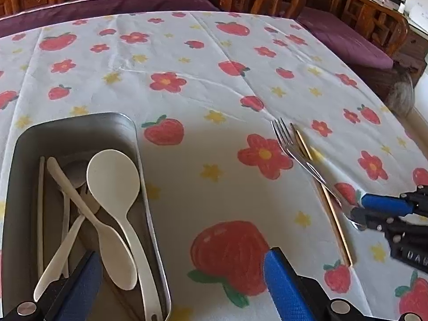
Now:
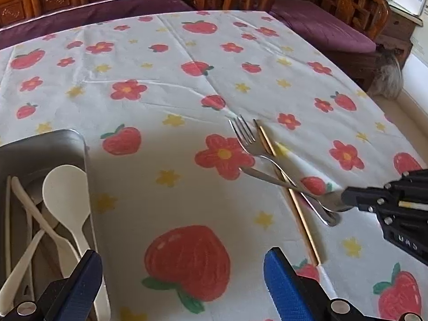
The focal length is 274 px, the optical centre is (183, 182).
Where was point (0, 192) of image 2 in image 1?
[32, 172]
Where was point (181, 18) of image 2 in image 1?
[213, 17]
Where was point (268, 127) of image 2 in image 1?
[304, 132]
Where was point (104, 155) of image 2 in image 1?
[146, 144]
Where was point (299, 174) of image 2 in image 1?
[333, 179]
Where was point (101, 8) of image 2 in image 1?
[127, 0]
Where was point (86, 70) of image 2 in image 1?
[122, 58]
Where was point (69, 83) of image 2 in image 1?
[105, 69]
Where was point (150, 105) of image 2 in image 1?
[190, 99]
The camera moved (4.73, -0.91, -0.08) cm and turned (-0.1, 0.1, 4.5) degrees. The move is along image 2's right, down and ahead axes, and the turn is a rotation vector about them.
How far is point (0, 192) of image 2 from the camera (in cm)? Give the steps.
In image 1: (32, 172)
Lens distortion: too large to triangulate
Depth ≈ 26.0 cm
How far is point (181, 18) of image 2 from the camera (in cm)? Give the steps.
In image 1: (213, 17)
Lens distortion: too large to triangulate
Depth ≈ 57.4 cm
